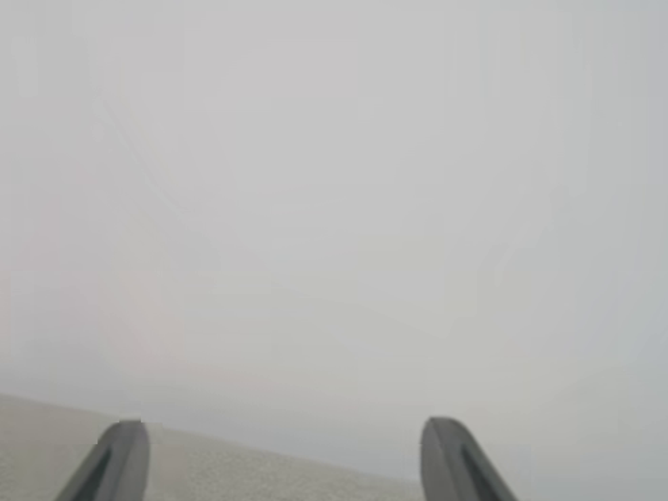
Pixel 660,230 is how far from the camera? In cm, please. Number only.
45.6
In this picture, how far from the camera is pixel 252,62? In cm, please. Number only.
50.4
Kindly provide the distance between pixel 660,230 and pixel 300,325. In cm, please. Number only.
26.7
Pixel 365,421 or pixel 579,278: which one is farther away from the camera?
pixel 365,421
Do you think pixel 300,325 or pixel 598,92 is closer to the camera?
pixel 598,92
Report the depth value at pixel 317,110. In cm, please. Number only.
50.0
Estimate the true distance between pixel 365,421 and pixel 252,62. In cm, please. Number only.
29.9
